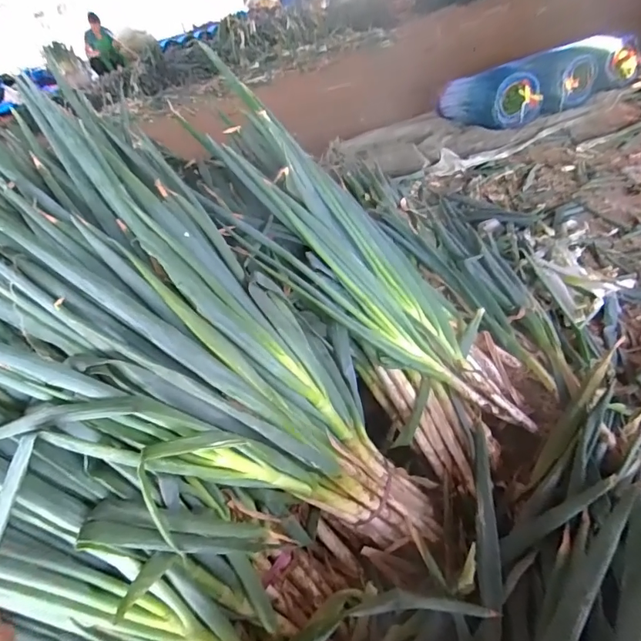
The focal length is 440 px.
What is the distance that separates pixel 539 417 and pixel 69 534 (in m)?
0.946

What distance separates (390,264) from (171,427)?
1.860 feet

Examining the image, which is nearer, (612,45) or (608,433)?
(608,433)

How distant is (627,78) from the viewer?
7.032ft

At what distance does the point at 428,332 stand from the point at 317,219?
13.45 inches

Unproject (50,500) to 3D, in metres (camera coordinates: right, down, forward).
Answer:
(-0.342, 0.228, 0.551)

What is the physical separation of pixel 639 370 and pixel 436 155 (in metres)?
1.284

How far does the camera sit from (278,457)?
668 mm

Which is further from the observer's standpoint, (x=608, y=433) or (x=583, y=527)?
(x=608, y=433)

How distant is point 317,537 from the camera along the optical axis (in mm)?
769

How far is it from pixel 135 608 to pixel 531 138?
2.398 m

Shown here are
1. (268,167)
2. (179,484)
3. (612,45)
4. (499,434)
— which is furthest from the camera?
(612,45)

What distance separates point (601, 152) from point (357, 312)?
5.433 feet

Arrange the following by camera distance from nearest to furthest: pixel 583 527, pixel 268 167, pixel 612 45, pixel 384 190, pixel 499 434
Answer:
pixel 583 527 → pixel 268 167 → pixel 499 434 → pixel 384 190 → pixel 612 45

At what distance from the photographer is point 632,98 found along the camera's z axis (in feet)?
6.939

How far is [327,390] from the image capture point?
73.8cm

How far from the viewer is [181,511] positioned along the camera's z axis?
61.2 centimetres

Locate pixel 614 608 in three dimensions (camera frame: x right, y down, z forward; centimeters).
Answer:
(43.5, 42.6, 64.4)

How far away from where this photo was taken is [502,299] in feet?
3.778

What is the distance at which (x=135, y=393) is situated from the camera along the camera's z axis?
0.577 metres

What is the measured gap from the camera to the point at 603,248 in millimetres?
1423

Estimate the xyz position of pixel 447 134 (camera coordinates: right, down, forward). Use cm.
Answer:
(72.3, -106.2, 248.2)

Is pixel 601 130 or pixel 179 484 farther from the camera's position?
pixel 601 130
